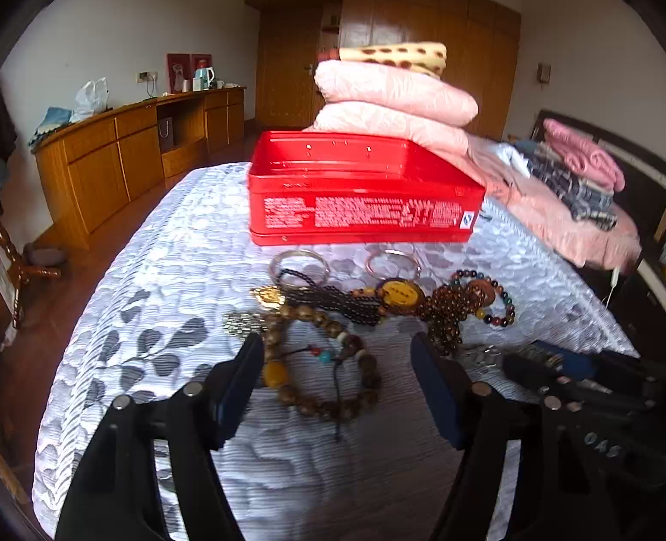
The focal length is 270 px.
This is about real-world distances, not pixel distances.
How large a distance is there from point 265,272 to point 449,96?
103.2cm

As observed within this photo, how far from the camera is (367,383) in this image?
14.0 cm

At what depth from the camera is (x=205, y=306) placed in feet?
0.586

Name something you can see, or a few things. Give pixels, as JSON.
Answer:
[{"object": "wooden bead bracelet", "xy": [324, 360]}]

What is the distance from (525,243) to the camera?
30.5 cm

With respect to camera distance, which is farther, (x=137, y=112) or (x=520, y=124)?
(x=520, y=124)

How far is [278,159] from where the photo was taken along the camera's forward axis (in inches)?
15.80

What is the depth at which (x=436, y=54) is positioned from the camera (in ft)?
2.460

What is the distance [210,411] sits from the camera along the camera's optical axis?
2.62 inches

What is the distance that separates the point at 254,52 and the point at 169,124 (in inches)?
104.50

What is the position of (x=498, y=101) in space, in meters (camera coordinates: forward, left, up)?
(2.475, -2.179, 2.261)

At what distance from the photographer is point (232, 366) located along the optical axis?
0.283 ft

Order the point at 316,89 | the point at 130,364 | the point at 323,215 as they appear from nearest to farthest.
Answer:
the point at 130,364 → the point at 323,215 → the point at 316,89

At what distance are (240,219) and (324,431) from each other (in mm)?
238

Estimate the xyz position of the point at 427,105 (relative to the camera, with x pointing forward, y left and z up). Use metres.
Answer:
(0.829, -0.361, 0.635)

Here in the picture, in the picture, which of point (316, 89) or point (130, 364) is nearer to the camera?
point (130, 364)

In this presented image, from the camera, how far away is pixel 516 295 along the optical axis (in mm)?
216

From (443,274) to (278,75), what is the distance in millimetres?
4233
